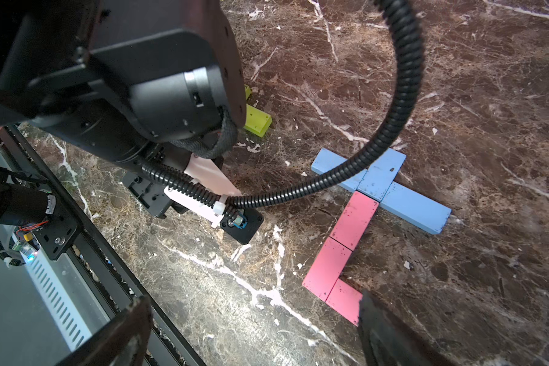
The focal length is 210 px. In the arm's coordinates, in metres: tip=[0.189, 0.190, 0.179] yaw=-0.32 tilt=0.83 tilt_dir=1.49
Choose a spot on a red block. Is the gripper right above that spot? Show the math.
Red block: pixel (330, 261)
Spot straight below the gripper: (289, 281)
Error right in the picture ≈ 0.049 m
Error up in the picture ≈ 0.021 m
Picture right, in the arm's axes = (cos(yaw), sin(yaw)) = (cos(-0.32), sin(-0.32)) = (0.949, -0.315)
Picture up, in the arm's axes = (-sin(yaw), cos(yaw)) = (0.315, 0.949)
Move = error right * picture right + error up * picture up = 0.049 * (0.949, -0.315) + 0.021 * (0.315, 0.949) = (0.053, 0.004) m
Goal = tip + move = (0.189, 0.190) + (0.053, 0.004) = (0.242, 0.194) m
Length of the move = sqrt(0.053^2 + 0.004^2) = 0.053 m
Lined up (within 0.02 m)? 0.053 >= 0.02, so no
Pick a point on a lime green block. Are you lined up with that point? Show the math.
Lime green block: pixel (259, 120)
Spot straight below the gripper: (289, 281)
Error right in the picture ≈ -0.032 m
Error up in the picture ≈ 0.208 m
Picture right, in the arm's axes = (cos(yaw), sin(yaw)) = (cos(-0.32), sin(-0.32)) = (0.949, -0.315)
Picture up, in the arm's axes = (-sin(yaw), cos(yaw)) = (0.315, 0.949)
Move = error right * picture right + error up * picture up = -0.032 * (0.949, -0.315) + 0.208 * (0.315, 0.949) = (0.035, 0.207) m
Goal = tip + move = (0.189, 0.190) + (0.035, 0.207) = (0.224, 0.397) m
Length of the move = sqrt(0.035^2 + 0.207^2) = 0.210 m
Lined up (within 0.02 m)? 0.210 >= 0.02, so no
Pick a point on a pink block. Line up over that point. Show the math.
Pink block: pixel (348, 229)
Spot straight below the gripper: (289, 281)
Error right in the picture ≈ 0.072 m
Error up in the picture ≈ 0.054 m
Picture right, in the arm's axes = (cos(yaw), sin(yaw)) = (cos(-0.32), sin(-0.32)) = (0.949, -0.315)
Picture up, in the arm's axes = (-sin(yaw), cos(yaw)) = (0.315, 0.949)
Move = error right * picture right + error up * picture up = 0.072 * (0.949, -0.315) + 0.054 * (0.315, 0.949) = (0.085, 0.029) m
Goal = tip + move = (0.189, 0.190) + (0.085, 0.029) = (0.274, 0.219) m
Length of the move = sqrt(0.085^2 + 0.029^2) = 0.090 m
Lined up already (within 0.02 m)? 0.090 >= 0.02, so no
